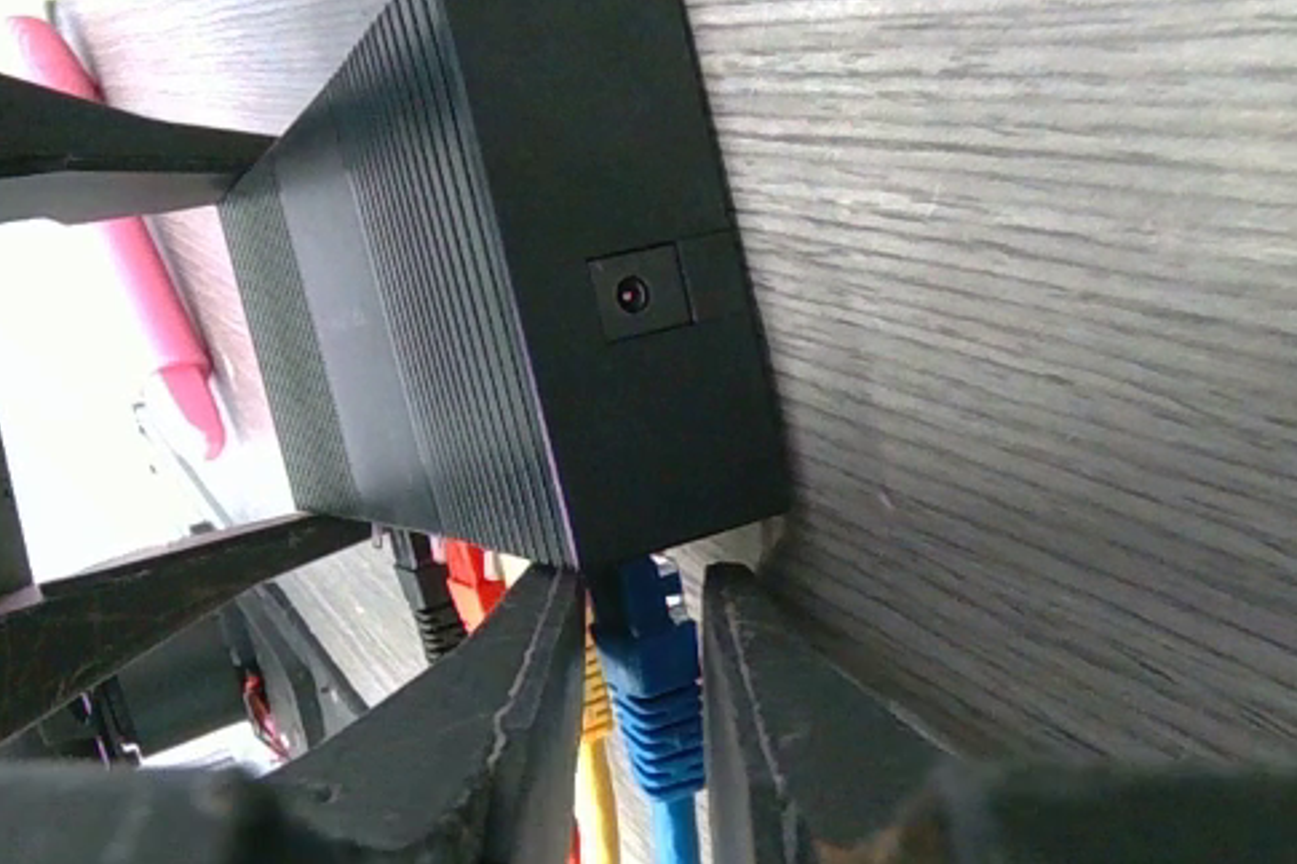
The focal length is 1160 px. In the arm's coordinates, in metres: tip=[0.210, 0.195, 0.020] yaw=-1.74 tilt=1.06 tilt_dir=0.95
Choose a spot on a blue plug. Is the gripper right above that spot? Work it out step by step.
Blue plug: at (651, 707)
Where the gripper would land: (716, 550)
Error right in the picture ≈ 0.015 m, ignoring height (the point only appears left of the landing spot because of the viewpoint)
Error up in the picture ≈ -0.007 m
Picture right, in the arm's axes = (cos(yaw), sin(yaw)) = (cos(-1.74), sin(-1.74)) = (-0.168, -0.986)
Picture up, in the arm's axes = (-sin(yaw), cos(yaw)) = (0.986, -0.168)
Move = error right · picture right + error up · picture up = 0.015 · (-0.168, -0.986) + (-0.007) · (0.986, -0.168) = (-0.009, -0.014) m
Target = tip + move = (0.210, 0.195) + (-0.009, -0.014) = (0.201, 0.181) m
Length of the move = √((-0.009)² + (-0.014)²) = 0.017 m
Lined up (within 0.02 m)? 0.017 < 0.02, so yes
